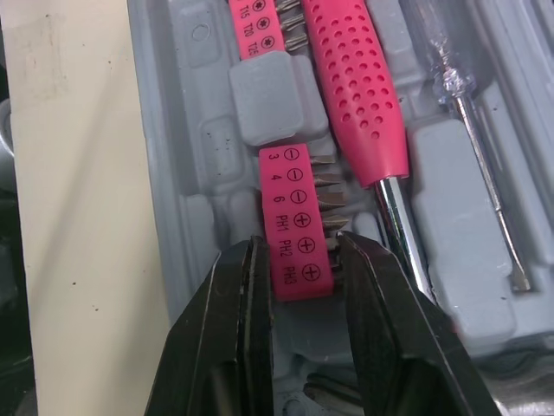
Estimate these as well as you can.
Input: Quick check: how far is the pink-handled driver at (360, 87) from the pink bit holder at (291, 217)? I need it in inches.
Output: 1.8 inches.
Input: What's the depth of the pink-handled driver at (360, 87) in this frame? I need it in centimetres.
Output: 10.5 centimetres.
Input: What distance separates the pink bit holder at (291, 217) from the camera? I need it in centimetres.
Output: 10.2 centimetres.
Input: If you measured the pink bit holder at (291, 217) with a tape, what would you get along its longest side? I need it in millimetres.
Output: 47 millimetres.
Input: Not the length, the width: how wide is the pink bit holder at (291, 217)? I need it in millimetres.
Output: 17 millimetres.
